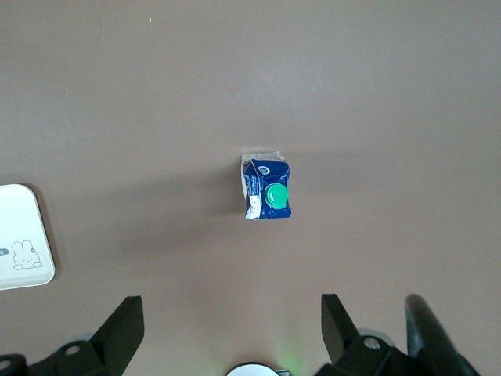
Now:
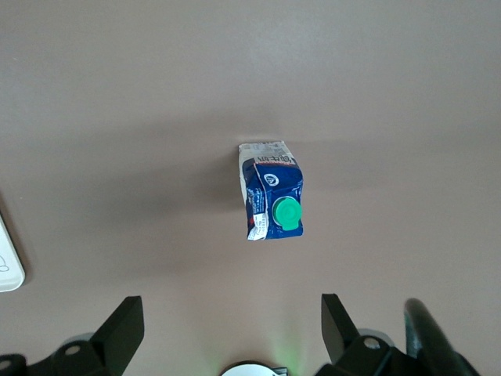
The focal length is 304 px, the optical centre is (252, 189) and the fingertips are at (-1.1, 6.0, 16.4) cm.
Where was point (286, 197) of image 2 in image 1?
[275, 184]
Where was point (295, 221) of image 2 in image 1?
[283, 201]
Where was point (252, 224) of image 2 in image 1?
[249, 205]
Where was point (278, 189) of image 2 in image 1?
[269, 176]
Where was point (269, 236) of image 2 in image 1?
[262, 216]
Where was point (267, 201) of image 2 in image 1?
[260, 185]
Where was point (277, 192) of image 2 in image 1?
[268, 178]
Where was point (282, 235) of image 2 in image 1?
[273, 215]
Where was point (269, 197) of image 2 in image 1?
[262, 181]
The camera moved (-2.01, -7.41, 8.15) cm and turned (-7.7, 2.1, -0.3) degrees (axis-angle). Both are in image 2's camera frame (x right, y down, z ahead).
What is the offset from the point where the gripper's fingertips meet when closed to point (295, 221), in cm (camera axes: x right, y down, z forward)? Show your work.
Match in image 1: (283, 201)
Lens distortion: small
Without the rotation = (283, 201) rotated by (7.7, -2.1, 0.3) degrees = (272, 160)
Disparity in y = 160 - 221 = -61 px
Pixels from centre = 160 - 189 = -29 px
Depth = (focal length · move down - pixels from centre · move ahead) / disparity = (304 · (-7.41) - (-29) · 8.15) / (-61) = (-2252.64 - (-236.35)) / (-61) = -2016.29 / (-61) = 33.1 cm
Right of the camera = (x - centre x) · depth / focal length = (295 - 252) · 33.1 / 304 = 4.7 cm
Down from the camera = (y - centre y) · depth / focal length = (221 - 189) · 33.1 / 304 = 3.5 cm
Offset = (right, down, depth) - fingertips = (4.7, 3.5, 33.1) - (-1.1, 6.0, 16.4) = (5.8, -2.5, 16.7) cm
Is that point where the fingertips would close? no
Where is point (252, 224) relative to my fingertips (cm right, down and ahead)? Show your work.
Match in image 1: (249, 205)
Lens distortion: small
Without the rotation = (249, 205) rotated by (7.7, -2.1, 0.3) degrees = (238, 164)
Disparity in y = 164 - 224 = -60 px
Pixels from centre = 164 - 189 = -25 px
Depth = (focal length · move down - pixels from centre · move ahead) / disparity = (304 · (-7.41) - (-25) · 8.15) / (-60) = (-2252.64 - (-203.75)) / (-60) = -2048.89 / (-60) = 34.1 cm
Right of the camera = (x - centre x) · depth / focal length = (252 - 252) · 34.1 / 304 = 0.0 cm
Down from the camera = (y - centre y) · depth / focal length = (224 - 189) · 34.1 / 304 = 3.9 cm
Offset = (right, down, depth) - fingertips = (0.0, 3.9, 34.1) - (-1.1, 6.0, 16.4) = (1.1, -2.1, 17.7) cm
Is that point where the fingertips would close? no
